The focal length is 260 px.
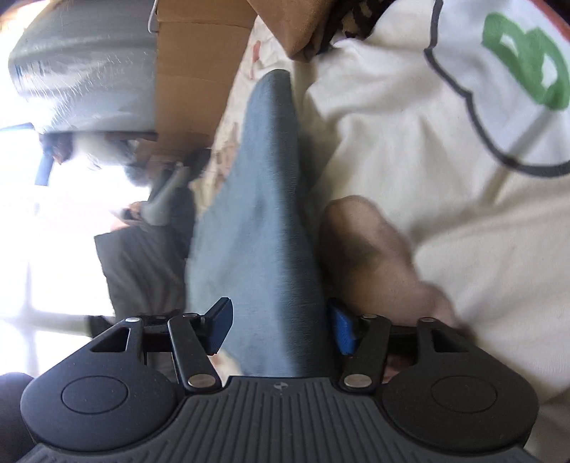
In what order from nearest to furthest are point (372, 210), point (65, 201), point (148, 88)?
point (372, 210) < point (148, 88) < point (65, 201)

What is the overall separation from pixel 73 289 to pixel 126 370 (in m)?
1.289

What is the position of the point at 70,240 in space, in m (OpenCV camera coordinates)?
(-0.994, -0.010, 0.956)

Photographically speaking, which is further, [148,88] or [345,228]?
[148,88]

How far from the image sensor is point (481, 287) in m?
0.075

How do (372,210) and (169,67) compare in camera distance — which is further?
(169,67)

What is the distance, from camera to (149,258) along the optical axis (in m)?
0.959

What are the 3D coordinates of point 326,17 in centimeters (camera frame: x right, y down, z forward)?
(2.8, -14.4, 12.3)

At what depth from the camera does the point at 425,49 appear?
0.083m

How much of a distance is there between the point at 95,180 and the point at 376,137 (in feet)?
3.906

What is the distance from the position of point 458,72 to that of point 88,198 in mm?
1341

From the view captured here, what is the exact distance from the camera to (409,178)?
4.25 inches

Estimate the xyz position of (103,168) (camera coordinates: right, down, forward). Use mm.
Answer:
(-714, -296, 861)

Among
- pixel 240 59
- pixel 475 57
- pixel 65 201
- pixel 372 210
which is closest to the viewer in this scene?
pixel 475 57

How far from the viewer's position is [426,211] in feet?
0.329

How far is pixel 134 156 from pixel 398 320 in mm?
1032

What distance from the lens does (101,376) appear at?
49 mm

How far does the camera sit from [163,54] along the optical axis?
1.531 ft

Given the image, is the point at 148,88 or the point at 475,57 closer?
the point at 475,57

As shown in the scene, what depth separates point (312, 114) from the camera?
6.72 inches

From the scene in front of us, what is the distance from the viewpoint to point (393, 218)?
0.384 ft

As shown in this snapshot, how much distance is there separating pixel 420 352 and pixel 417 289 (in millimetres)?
47

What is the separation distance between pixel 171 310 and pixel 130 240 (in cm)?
32.6
